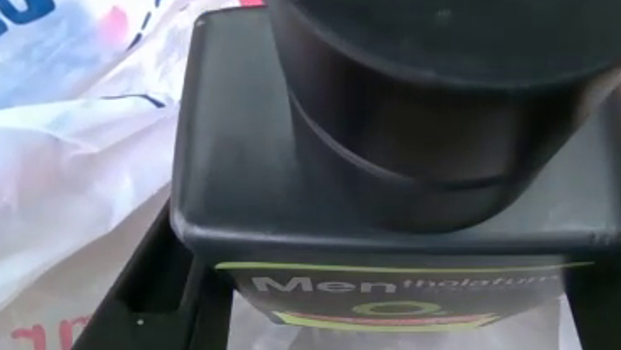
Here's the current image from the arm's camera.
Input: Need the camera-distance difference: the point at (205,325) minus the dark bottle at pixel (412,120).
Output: Around 1.6 inches deeper.
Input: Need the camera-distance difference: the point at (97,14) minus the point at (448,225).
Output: Around 3.3 inches deeper.
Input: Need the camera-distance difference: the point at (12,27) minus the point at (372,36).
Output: Around 4.0 inches deeper.
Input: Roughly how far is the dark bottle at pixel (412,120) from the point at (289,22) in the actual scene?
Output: About 0.5 inches apart.
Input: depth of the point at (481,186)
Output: Estimated at 2.3 inches.
